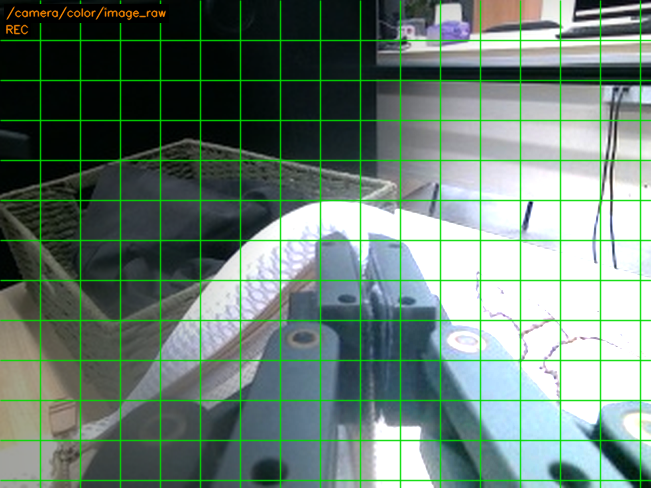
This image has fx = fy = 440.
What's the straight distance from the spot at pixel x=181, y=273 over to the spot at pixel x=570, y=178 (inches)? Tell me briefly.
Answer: Around 53.0 inches.
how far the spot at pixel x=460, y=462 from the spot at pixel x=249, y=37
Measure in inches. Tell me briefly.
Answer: I get 45.4 inches.
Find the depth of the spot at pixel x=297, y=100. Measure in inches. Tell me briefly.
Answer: 47.1 inches.
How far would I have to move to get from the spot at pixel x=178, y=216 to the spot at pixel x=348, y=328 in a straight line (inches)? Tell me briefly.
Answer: About 14.5 inches, straight-line.
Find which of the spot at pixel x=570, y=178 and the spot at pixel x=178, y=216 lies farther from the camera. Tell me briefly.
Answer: The spot at pixel x=570, y=178 sits farther back.
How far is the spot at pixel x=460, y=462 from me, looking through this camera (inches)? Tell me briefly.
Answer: Its depth is about 2.5 inches.
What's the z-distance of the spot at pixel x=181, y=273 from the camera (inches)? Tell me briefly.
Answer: Close to 15.4 inches.
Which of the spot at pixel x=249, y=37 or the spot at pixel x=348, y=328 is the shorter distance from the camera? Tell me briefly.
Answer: The spot at pixel x=348, y=328 sits closer.
